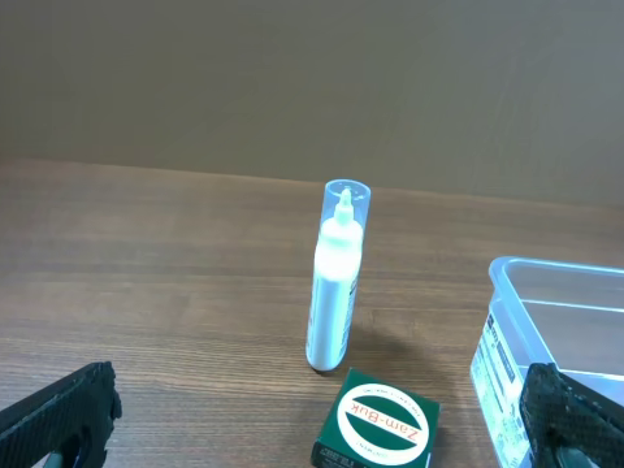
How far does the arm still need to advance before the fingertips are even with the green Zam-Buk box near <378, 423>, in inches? Approx. 4.3 in
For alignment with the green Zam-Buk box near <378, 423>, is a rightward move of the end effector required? Yes
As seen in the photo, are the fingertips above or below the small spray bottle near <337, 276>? Below
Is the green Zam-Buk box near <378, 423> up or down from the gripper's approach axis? Down
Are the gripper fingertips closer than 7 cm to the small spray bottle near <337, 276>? No
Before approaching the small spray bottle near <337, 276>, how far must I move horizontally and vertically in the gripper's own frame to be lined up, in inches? Right by 0.4 in / down by 2.7 in
